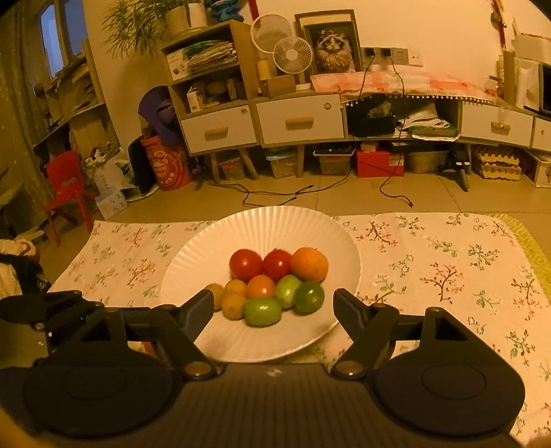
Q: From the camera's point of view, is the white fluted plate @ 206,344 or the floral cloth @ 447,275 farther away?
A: The floral cloth is more distant.
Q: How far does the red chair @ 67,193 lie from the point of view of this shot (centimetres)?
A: 119.8 cm or so.
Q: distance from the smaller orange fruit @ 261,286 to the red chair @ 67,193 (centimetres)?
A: ~162.1 cm
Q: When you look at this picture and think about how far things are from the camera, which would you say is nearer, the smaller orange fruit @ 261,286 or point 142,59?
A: That's the smaller orange fruit @ 261,286.
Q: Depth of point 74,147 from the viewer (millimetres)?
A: Close to 1279 mm.
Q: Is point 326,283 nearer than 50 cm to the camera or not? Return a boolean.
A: True
